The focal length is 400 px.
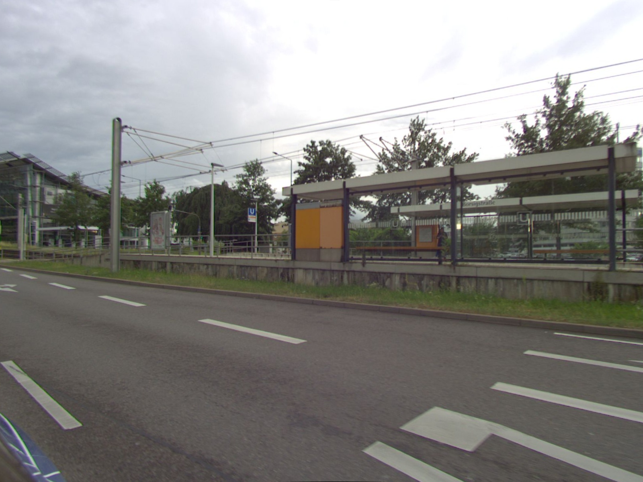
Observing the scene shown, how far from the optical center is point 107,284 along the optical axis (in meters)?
16.6

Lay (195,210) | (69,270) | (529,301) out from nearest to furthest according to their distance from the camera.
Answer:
(529,301)
(69,270)
(195,210)

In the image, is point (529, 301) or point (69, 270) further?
point (69, 270)

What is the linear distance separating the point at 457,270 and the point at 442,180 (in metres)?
2.58

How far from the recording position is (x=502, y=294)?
986cm

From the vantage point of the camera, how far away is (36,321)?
855 centimetres

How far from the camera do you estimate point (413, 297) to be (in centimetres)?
999

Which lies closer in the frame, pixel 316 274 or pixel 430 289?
pixel 430 289

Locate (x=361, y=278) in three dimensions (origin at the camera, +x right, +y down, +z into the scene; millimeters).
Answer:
(1271, 1129, 12477)

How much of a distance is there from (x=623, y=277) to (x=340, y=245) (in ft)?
24.8

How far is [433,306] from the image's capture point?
8.85 meters

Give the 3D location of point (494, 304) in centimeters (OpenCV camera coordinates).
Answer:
(392, 139, 893)

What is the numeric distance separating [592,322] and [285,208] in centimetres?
3548

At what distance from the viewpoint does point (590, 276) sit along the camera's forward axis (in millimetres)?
8748

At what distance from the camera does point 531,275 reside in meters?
9.47

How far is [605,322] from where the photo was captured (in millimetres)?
6800

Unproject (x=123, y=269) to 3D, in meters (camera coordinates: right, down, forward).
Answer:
(-10.41, 1.45, 21.61)

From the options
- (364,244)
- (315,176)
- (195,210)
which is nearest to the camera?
(364,244)

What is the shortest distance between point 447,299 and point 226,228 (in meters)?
46.5

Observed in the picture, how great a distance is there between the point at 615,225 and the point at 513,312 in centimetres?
312

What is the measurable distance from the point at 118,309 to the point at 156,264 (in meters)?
10.2

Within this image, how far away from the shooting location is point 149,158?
68.0ft

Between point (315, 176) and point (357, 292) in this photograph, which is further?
point (315, 176)
